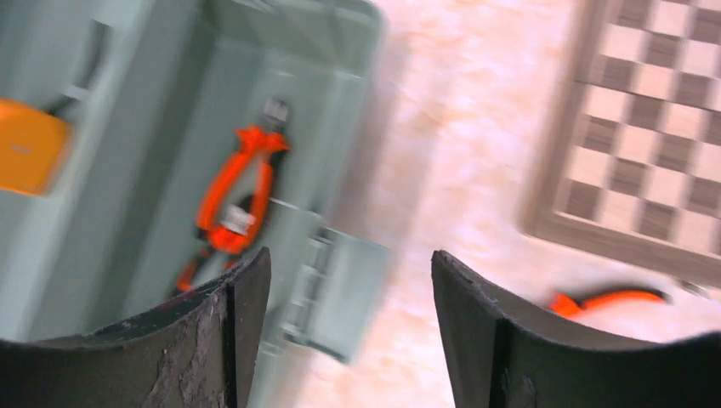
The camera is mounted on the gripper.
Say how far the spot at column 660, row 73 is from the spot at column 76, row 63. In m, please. 0.478 metres.
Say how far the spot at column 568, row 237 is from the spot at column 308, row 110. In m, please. 0.274 metres.
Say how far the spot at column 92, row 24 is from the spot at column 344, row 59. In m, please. 0.205 metres.
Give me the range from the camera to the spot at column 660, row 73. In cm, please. 31.7 centimetres.
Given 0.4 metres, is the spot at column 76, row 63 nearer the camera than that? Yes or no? Yes.
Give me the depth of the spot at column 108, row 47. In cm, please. 27.1 centimetres.
